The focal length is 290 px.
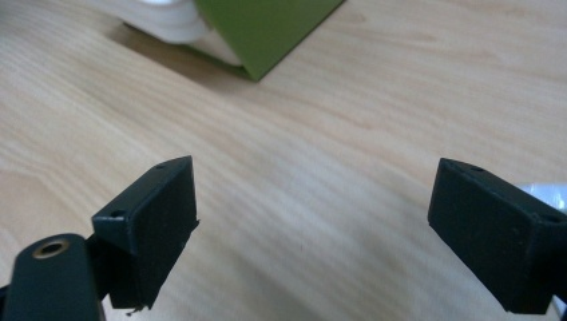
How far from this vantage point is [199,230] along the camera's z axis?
12.4cm

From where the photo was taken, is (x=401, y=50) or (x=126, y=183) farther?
(x=401, y=50)

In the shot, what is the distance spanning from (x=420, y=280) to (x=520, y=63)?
6.05 inches

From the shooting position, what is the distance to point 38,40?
216 millimetres

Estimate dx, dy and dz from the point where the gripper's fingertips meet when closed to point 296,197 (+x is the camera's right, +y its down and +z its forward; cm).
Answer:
(-0.3, 0.8, 1.8)

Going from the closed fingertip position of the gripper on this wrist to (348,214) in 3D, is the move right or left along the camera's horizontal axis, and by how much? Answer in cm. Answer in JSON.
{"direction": "right", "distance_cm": 1.9}

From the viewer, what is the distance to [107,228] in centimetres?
6.0

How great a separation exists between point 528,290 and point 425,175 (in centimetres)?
7.4

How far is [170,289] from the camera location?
4.37 inches

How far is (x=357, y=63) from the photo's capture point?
182 millimetres

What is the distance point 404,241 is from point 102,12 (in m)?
0.275

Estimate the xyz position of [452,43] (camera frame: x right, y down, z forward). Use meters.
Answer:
(0.112, -0.077, 0.189)

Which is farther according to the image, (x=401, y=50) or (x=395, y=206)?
(x=401, y=50)

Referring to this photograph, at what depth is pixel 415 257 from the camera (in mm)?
113

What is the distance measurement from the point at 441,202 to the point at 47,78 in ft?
0.781

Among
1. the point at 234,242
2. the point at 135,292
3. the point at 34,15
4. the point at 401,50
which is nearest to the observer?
the point at 135,292

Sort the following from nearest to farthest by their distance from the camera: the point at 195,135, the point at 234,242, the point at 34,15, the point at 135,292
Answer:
the point at 135,292
the point at 234,242
the point at 195,135
the point at 34,15

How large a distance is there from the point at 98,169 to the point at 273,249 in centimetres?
9.9

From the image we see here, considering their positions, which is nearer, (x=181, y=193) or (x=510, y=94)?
(x=181, y=193)

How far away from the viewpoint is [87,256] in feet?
0.183

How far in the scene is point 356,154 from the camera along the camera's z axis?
14.2 cm

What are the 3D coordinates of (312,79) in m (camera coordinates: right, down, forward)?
(0.018, -0.049, 0.175)

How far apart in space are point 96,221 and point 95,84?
0.159m

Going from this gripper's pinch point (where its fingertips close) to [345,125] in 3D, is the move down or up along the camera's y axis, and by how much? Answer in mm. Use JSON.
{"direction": "up", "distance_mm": 27}

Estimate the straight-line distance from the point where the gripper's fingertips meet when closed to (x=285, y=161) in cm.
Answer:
3.2

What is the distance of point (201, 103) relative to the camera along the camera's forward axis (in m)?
0.168

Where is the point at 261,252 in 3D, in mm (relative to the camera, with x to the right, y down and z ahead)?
(-8, 37, 117)
